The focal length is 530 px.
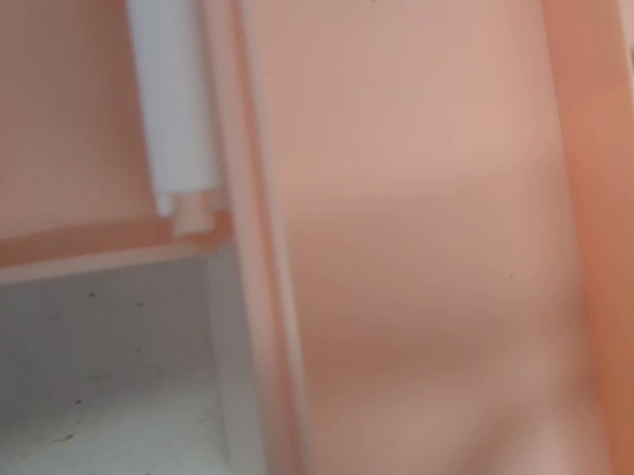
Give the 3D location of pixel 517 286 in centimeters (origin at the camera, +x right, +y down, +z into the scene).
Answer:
(4.5, 1.1, 11.4)

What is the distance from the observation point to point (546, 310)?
0.12 metres

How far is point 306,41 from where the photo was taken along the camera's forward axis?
0.325 ft

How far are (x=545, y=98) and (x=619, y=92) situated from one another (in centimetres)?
1.7

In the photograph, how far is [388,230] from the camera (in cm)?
10.6

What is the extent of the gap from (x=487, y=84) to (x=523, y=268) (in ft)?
0.13

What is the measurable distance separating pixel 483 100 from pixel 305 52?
38mm

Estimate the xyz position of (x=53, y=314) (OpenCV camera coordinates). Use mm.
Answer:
(-73, 20, 192)

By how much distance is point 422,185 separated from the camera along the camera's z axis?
106 mm

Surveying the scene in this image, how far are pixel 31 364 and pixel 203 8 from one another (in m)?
0.14

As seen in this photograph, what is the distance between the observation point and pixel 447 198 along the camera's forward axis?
4.24 inches

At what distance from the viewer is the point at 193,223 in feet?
0.32

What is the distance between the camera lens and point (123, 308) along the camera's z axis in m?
0.20

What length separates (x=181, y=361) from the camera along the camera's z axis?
0.651 feet

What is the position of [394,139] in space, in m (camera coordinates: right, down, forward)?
(0.016, -0.018, 0.104)

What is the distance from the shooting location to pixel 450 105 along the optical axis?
10.7cm

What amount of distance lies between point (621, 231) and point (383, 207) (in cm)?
5.4

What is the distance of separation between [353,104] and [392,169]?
0.045 feet
